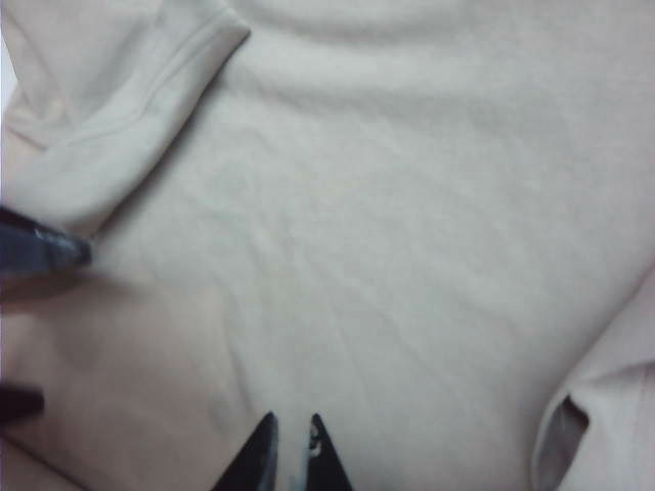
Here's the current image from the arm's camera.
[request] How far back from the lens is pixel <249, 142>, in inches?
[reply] Approximately 8.2 in.
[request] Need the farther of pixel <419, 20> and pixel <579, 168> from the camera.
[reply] Pixel <419, 20>.
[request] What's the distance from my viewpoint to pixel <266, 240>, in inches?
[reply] Looks like 7.7 in.
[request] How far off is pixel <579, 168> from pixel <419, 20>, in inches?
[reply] ~3.1 in
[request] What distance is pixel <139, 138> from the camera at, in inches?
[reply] That's 9.0 in.
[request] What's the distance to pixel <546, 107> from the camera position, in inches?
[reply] Roughly 5.9 in from the viewpoint.
